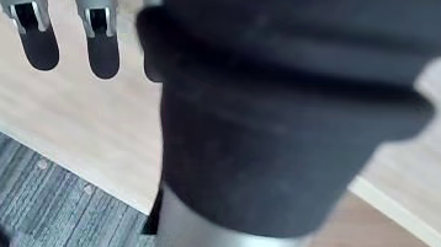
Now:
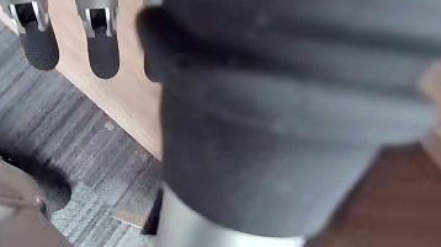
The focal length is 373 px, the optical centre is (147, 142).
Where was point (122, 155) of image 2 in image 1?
[63, 193]
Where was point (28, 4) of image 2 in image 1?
on the gripper
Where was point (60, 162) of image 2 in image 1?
out of view
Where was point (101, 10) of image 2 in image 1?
on the gripper
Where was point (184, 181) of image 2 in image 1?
on the gripper
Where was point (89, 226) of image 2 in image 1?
out of view
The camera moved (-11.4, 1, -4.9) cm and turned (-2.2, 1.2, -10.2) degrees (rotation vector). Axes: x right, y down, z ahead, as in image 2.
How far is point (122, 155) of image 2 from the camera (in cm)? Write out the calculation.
Match in image 1: (63, 193)
Lens distortion: small
Without the rotation = (63, 193) rotated by (2.2, -1.2, 10.2) degrees = (49, 162)
Parallax in x = 49 - 122 = -73 px
Pixels from centre = 49 - 147 = -98 px
Depth = (focal length · move right - pixels from centre · move ahead) / parallax = (373 · (-11.4) - (-98) · (-4.9)) / (-73) = (-4252.2 - 480.2) / (-73) = -4732.4 / (-73) = 64.8 cm
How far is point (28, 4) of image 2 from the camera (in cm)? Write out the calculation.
Match in image 1: it moves with the camera, so can't triangulate
Depth ≈ 15.0 cm
